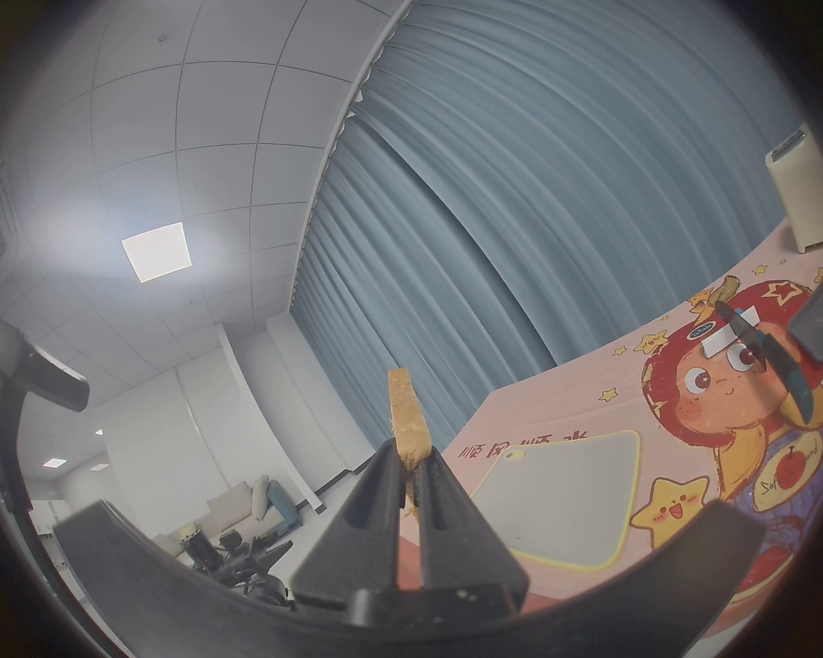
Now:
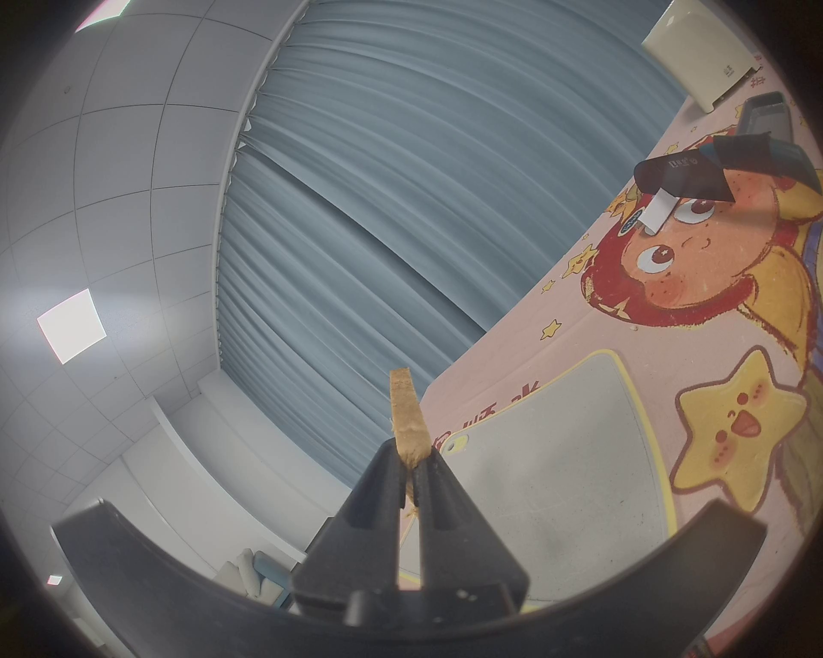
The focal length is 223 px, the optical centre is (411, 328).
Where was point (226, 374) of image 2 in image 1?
[293, 319]
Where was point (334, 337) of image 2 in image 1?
[407, 316]
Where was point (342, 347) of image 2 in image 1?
[413, 326]
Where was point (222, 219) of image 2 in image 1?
[321, 181]
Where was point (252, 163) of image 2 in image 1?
[360, 134]
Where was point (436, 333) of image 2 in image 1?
[505, 341]
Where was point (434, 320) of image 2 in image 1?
[507, 329]
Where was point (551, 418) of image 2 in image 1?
[586, 461]
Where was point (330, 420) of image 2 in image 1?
[379, 386]
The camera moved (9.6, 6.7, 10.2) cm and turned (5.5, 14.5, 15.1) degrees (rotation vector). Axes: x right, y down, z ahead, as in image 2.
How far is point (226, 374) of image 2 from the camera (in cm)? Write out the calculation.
Match in image 1: (293, 319)
Lens distortion: too large to triangulate
Depth ~ 286.6 cm
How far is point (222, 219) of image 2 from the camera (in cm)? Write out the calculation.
Match in image 1: (321, 181)
Lens distortion: too large to triangulate
Depth ~ 152.0 cm
